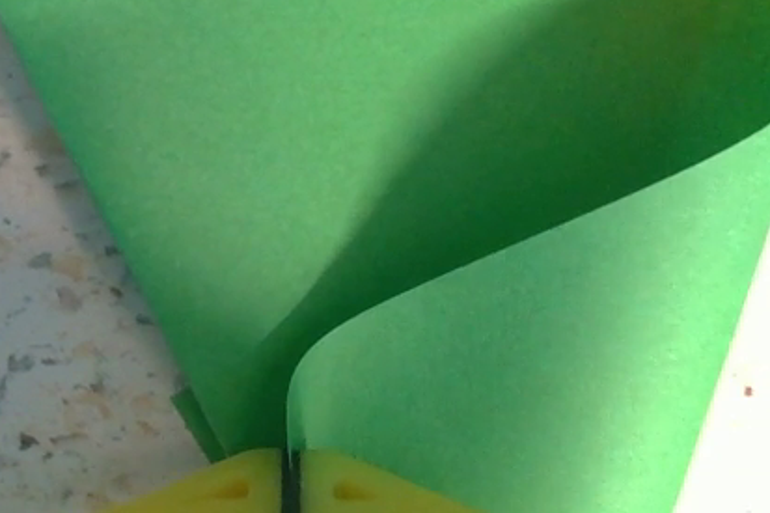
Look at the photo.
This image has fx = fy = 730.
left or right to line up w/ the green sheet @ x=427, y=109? right
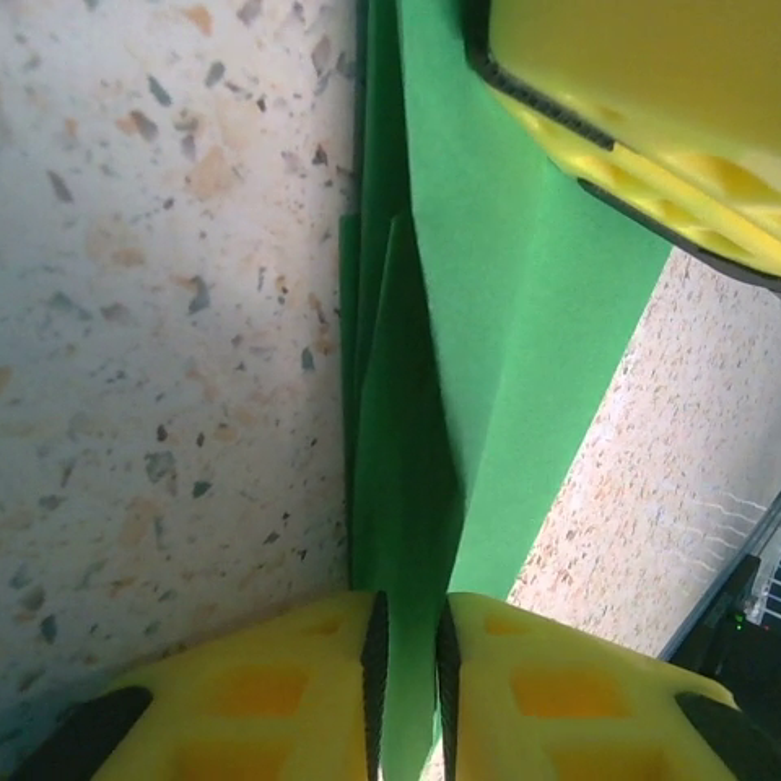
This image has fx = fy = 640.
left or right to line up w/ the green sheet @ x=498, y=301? right
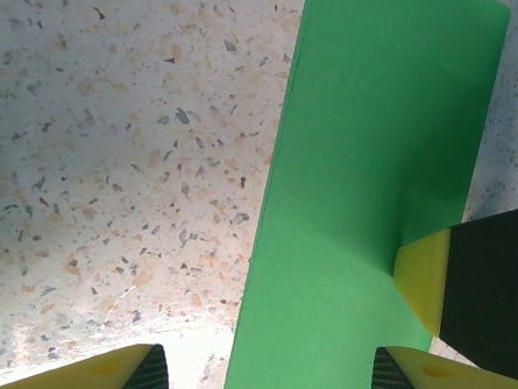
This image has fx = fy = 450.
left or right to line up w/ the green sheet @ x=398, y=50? right
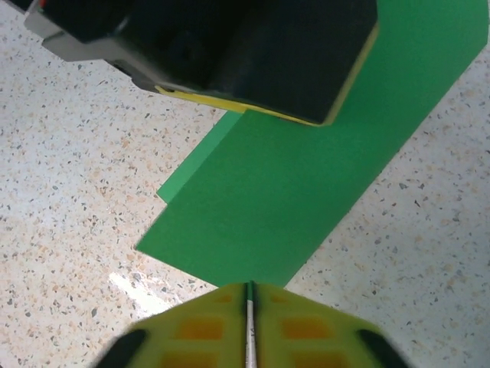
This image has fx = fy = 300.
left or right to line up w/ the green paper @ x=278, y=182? right
